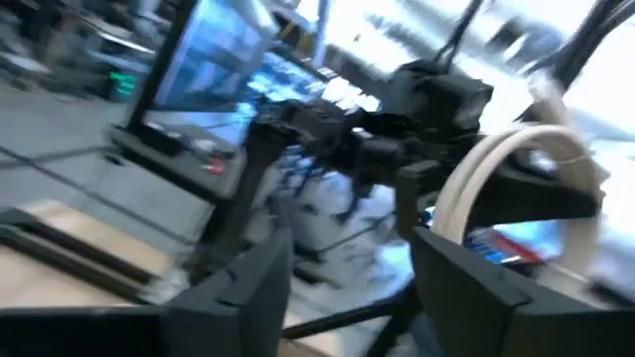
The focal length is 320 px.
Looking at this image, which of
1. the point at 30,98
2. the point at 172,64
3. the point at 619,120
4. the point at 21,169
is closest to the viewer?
the point at 172,64

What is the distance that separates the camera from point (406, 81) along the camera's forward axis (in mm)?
338

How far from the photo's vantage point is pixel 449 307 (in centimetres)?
7.9

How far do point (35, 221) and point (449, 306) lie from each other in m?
0.780

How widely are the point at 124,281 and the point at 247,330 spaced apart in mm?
663

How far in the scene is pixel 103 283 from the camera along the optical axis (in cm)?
57.2

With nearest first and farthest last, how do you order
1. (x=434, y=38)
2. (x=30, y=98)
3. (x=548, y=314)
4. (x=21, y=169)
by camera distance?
(x=548, y=314) < (x=21, y=169) < (x=30, y=98) < (x=434, y=38)

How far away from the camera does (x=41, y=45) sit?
3.550 metres

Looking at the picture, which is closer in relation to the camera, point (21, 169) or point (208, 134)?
point (208, 134)

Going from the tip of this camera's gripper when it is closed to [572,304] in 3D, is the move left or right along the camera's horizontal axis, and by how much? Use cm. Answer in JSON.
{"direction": "right", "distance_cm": 3.6}

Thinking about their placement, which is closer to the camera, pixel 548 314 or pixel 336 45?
pixel 548 314

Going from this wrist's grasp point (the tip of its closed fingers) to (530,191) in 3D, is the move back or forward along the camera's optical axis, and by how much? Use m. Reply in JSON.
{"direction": "forward", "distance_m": 0.118}

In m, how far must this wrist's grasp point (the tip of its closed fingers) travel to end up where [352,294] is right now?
3.244

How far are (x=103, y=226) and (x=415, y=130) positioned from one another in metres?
0.721

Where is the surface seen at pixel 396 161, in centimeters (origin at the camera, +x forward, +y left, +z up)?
(31.6, -7.5, 2.0)

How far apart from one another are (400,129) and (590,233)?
0.606 ft

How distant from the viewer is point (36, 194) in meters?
2.084

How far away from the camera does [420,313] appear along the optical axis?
595mm

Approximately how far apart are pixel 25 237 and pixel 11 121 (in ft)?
10.097

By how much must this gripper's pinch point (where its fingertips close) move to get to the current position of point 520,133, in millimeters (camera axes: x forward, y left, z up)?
(87, -113, 49)

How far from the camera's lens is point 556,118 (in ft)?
0.681

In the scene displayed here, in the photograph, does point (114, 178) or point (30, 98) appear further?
point (30, 98)

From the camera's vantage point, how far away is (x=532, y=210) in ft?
0.754

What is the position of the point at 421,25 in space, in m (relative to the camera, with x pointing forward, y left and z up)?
(4.061, -1.285, 1.991)

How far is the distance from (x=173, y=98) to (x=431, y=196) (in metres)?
0.874

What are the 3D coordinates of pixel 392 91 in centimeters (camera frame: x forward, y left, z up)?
(34.5, -7.8, 9.7)

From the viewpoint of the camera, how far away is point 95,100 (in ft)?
14.252
